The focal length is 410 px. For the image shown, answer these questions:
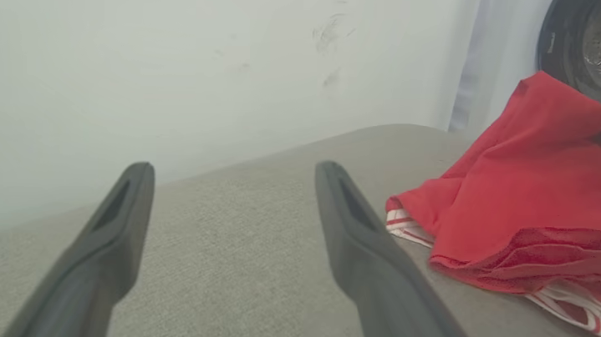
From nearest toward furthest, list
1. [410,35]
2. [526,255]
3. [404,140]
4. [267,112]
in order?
[526,255] < [404,140] < [267,112] < [410,35]

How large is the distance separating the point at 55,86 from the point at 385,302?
0.530m

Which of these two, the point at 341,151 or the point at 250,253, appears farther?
the point at 341,151

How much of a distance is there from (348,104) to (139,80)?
1.524 feet

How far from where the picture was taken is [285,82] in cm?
73.6

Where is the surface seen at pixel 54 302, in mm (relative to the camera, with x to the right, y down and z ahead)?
(-41, 22, 65)

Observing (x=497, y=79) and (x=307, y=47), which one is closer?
(x=307, y=47)

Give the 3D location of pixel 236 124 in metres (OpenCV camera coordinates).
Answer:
(-0.109, -0.076, 0.698)

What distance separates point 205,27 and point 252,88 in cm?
14.0

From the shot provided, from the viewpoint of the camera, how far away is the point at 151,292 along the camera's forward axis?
0.275 metres

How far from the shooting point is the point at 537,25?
3.141 ft

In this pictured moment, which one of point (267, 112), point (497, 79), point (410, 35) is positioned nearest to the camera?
point (267, 112)

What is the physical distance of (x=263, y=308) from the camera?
0.902 feet

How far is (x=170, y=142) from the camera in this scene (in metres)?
0.621

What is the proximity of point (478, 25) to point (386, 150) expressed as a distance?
2.276 ft

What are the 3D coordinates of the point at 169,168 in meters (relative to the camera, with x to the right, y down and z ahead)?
(-0.208, -0.001, 0.639)

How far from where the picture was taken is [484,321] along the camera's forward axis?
0.949ft

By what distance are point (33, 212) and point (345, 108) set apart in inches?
24.01

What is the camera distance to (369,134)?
626 millimetres

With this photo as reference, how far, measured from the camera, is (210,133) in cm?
66.7

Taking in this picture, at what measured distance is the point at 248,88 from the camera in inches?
26.97

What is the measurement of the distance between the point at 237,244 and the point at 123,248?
25.9 cm
